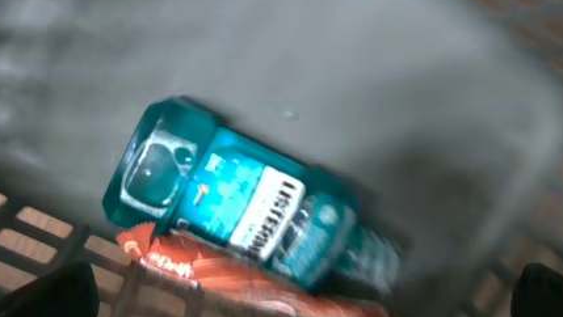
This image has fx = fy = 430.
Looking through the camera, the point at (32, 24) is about 23.0 cm away.
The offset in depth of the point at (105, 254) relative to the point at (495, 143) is -4.9 cm.
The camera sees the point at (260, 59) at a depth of 25.2 cm.
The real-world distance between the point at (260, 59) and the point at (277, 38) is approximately 1.6 cm.
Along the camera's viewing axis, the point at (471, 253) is 30.6 cm out.
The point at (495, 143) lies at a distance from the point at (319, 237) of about 14.4 cm.
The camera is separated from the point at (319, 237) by 25.2 cm.
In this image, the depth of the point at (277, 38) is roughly 25.1 cm.
